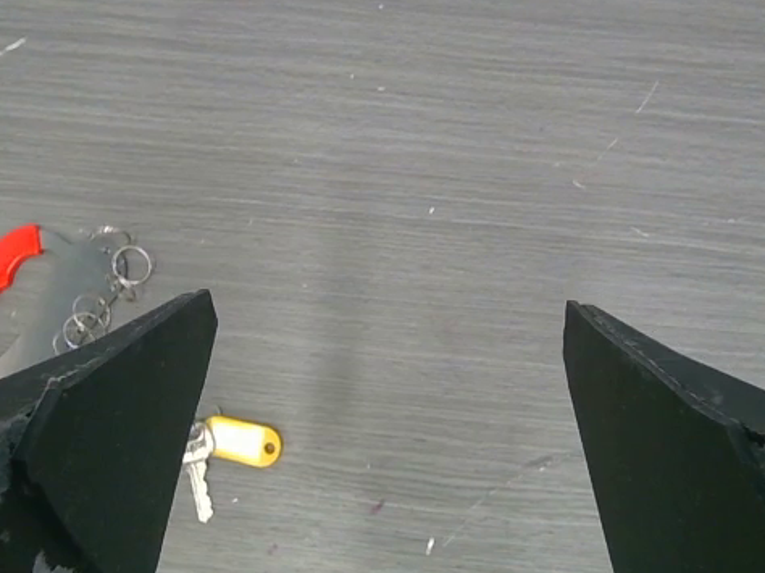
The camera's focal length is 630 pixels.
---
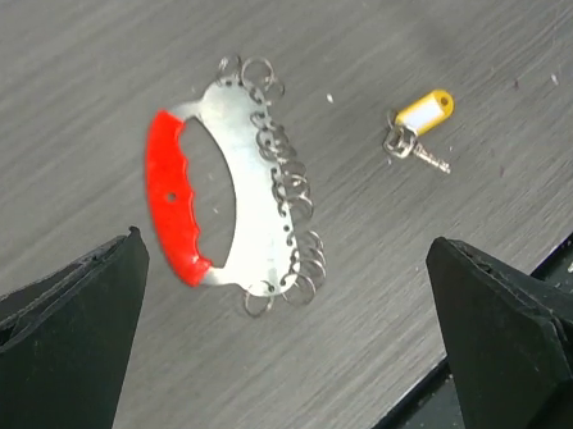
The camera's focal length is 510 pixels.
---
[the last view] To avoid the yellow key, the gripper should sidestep left.
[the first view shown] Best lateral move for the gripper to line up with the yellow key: left.
